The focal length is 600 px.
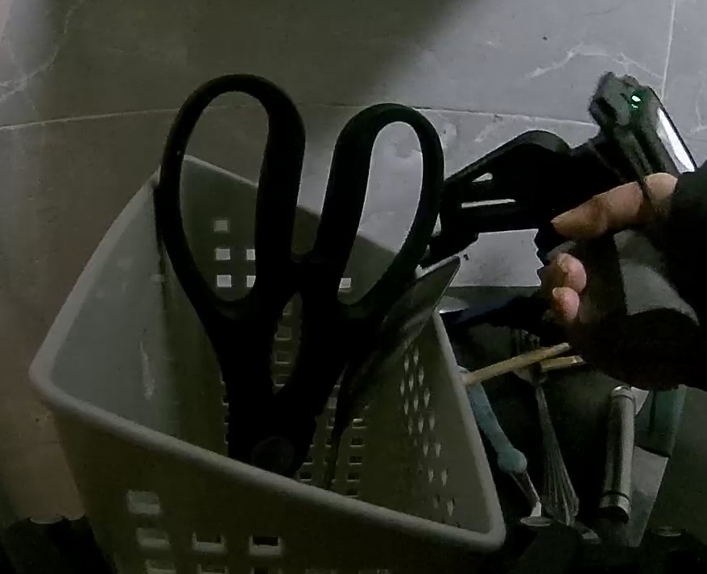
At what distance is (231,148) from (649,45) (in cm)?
32.5

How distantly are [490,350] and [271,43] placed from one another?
245 millimetres

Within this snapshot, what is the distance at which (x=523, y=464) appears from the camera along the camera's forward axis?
0.296 metres

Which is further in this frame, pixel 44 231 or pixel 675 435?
pixel 44 231

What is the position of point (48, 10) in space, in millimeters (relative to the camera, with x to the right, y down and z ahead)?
(-189, -184, 323)

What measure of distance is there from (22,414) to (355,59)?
0.404 metres

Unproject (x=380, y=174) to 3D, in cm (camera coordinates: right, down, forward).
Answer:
(2.0, -8.0, 42.1)

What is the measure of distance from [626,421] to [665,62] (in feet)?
0.930

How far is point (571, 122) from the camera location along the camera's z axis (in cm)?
42.2

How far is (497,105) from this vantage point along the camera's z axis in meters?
0.409

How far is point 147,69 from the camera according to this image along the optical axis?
0.357 meters

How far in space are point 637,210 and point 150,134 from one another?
11.83 inches

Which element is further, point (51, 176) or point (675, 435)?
point (51, 176)

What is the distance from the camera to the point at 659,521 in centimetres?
26.9

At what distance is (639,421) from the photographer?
0.334 meters

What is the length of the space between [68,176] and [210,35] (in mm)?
138

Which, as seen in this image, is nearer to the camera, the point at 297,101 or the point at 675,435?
the point at 675,435

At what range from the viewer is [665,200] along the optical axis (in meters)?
0.263

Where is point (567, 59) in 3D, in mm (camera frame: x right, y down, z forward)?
(157, -167, 397)

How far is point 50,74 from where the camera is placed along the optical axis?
34.4cm

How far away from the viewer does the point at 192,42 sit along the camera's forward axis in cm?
35.4
